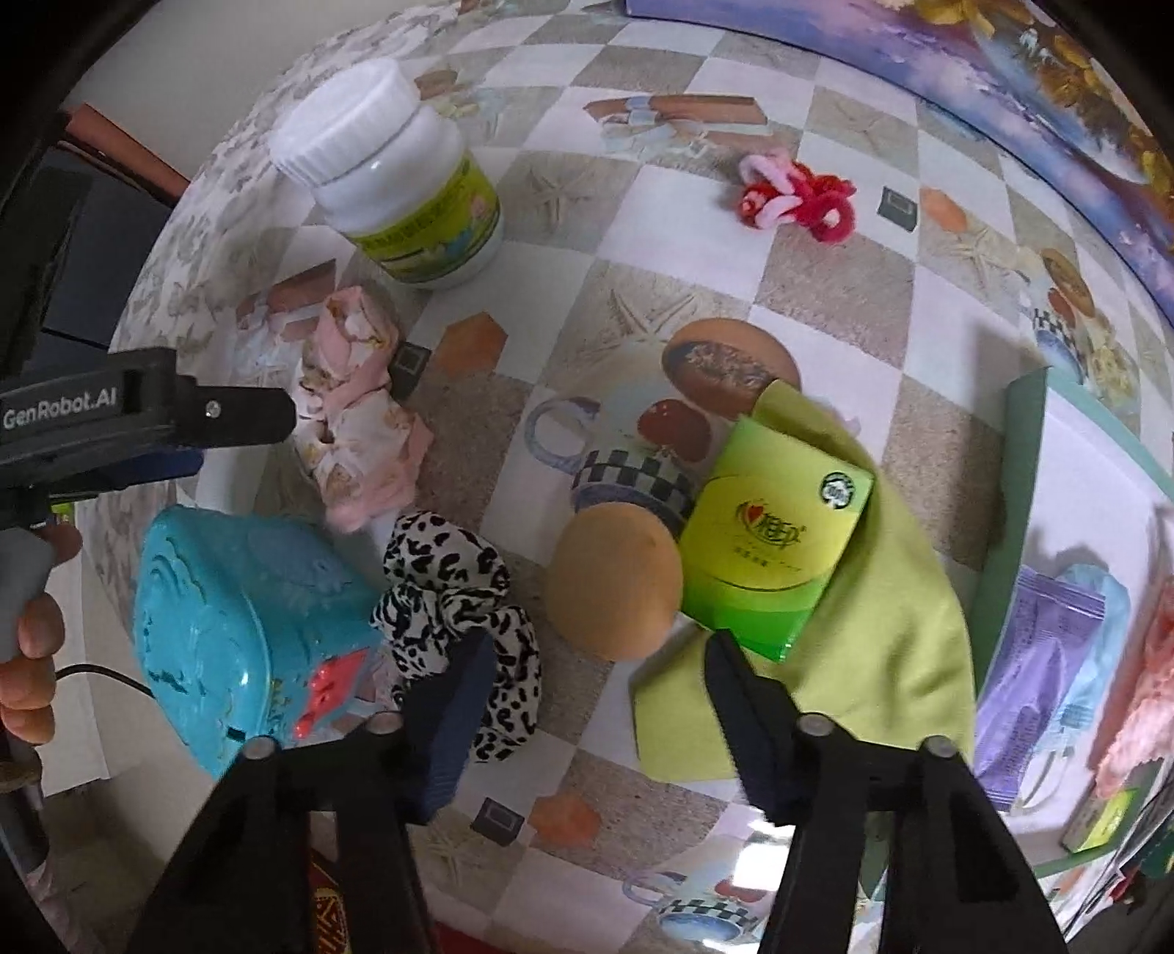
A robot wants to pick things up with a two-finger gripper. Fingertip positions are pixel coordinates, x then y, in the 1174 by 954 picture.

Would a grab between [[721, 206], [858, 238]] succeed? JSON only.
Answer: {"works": true}

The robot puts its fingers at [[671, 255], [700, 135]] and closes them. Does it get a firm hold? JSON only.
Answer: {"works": false, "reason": "misses"}

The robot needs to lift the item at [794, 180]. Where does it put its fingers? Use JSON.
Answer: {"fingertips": [[788, 150], [799, 279]]}

